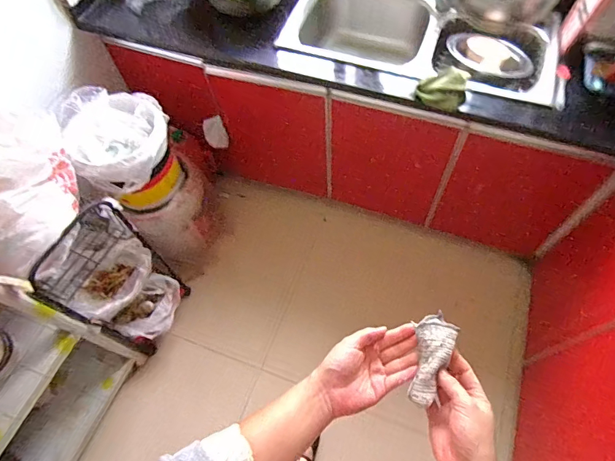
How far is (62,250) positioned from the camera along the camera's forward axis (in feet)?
2.83

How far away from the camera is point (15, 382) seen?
3.021 feet

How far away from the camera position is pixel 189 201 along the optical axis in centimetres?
130.4

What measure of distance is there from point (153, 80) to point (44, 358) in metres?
0.82

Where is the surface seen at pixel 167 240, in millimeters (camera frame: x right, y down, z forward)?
(-446, 30, 1294)

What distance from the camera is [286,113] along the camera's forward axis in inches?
55.75

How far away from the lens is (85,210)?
923 mm

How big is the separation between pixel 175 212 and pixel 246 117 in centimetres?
41.1

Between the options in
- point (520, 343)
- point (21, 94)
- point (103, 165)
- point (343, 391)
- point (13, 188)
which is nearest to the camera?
point (343, 391)

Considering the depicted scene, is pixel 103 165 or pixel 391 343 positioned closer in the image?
pixel 391 343

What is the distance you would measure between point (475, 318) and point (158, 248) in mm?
1142

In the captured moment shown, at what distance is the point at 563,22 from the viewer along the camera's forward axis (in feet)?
3.51

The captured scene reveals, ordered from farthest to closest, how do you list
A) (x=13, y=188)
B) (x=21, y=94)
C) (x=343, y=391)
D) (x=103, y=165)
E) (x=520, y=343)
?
(x=520, y=343) → (x=21, y=94) → (x=103, y=165) → (x=13, y=188) → (x=343, y=391)

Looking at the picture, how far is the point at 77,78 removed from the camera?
1.14m

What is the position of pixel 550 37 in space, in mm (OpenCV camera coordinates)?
(696, -553, 1077)

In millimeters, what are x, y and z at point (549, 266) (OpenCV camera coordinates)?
(848, 126, 1349)

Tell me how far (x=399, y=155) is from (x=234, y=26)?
0.65 m

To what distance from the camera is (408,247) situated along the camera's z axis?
1.48 metres

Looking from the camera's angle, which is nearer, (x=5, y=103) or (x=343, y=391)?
(x=343, y=391)

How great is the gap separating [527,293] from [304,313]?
0.81 m

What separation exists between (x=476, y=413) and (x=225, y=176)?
1192mm

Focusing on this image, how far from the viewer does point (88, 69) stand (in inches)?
45.02

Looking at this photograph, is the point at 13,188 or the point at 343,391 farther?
the point at 13,188
